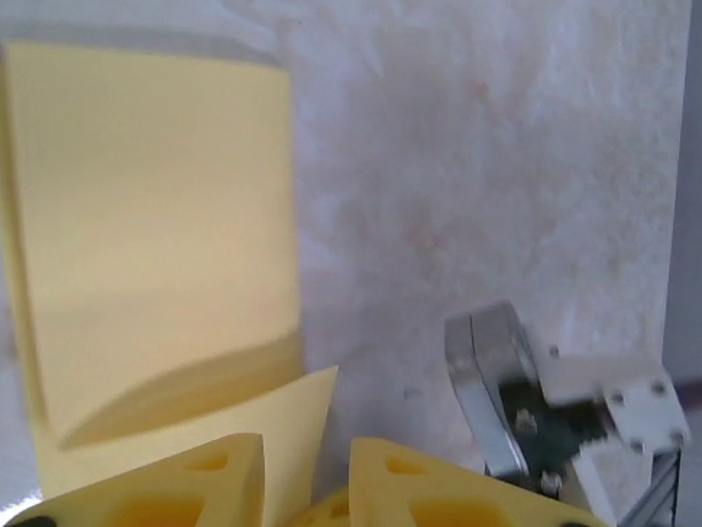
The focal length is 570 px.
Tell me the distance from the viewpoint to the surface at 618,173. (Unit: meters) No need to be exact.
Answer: 0.46 meters
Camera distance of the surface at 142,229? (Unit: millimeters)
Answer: 159 millimeters
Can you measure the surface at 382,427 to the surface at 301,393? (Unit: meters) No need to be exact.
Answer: 0.06 meters
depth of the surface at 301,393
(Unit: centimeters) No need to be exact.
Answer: 22 centimeters
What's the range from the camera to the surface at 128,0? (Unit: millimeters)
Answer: 149 millimeters
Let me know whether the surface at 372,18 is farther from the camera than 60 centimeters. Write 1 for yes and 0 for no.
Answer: 0
